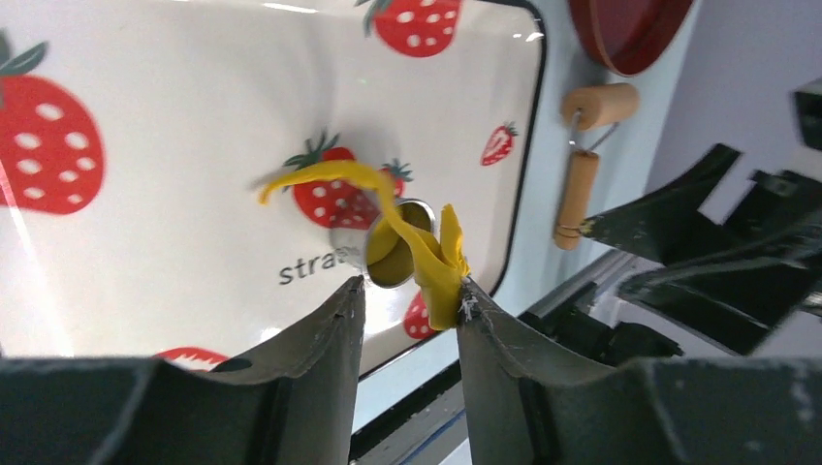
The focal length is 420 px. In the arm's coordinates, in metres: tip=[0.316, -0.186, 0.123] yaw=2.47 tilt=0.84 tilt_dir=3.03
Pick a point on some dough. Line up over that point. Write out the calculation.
Dough: pixel (436, 276)
Where the gripper would land: (409, 286)
Error right in the image ≈ -0.001 m
Error up in the image ≈ 0.011 m
Image right, in the arm's axes = (cos(yaw), sin(yaw)) = (cos(2.47), sin(2.47)) = (-0.783, 0.622)
Image up, in the arm's axes = (-sin(yaw), cos(yaw)) = (-0.622, -0.783)
Move = error right × image right + error up × image up = -0.001 × (-0.783, 0.622) + 0.011 × (-0.622, -0.783) = (-0.006, -0.009) m
Goal = tip + move = (0.316, -0.186) + (-0.006, -0.009) = (0.310, -0.195) m
Length of the move = √((-0.006)² + (-0.009)²) = 0.011 m
Lined up before the move (within 0.02 m)? 0.011 < 0.02, so yes
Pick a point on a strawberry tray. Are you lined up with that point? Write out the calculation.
Strawberry tray: pixel (146, 223)
Where the gripper would land: (409, 286)
Error right in the image ≈ -0.056 m
Error up in the image ≈ 0.005 m
Image right, in the arm's axes = (cos(yaw), sin(yaw)) = (cos(2.47), sin(2.47)) = (-0.783, 0.622)
Image up, in the arm's axes = (-sin(yaw), cos(yaw)) = (-0.622, -0.783)
Move = error right × image right + error up × image up = -0.056 × (-0.783, 0.622) + 0.005 × (-0.622, -0.783) = (0.041, -0.039) m
Goal = tip + move = (0.316, -0.186) + (0.041, -0.039) = (0.357, -0.225) m
Length of the move = √(0.041² + (-0.039)²) = 0.057 m
Lined up (within 0.02 m)? 0.057 ≥ 0.02, so no
